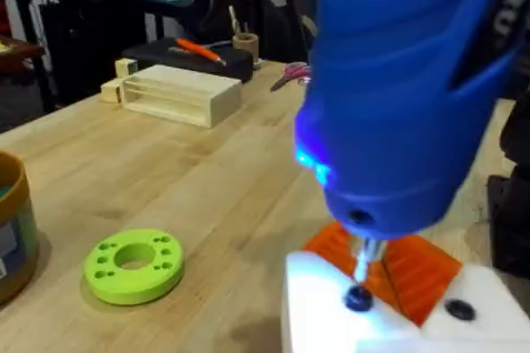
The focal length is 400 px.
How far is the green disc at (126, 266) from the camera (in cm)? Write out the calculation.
Real span ~ 8.6 cm
Endpoints: (84, 266), (182, 266)
Span in pixels = 182 - 84 = 98 px
Distance = focal length * real span / span in pixels = 400 * 8.6 / 98 = 35.1 cm
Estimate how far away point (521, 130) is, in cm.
39.3
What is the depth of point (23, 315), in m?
0.34
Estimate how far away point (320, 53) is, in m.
0.11
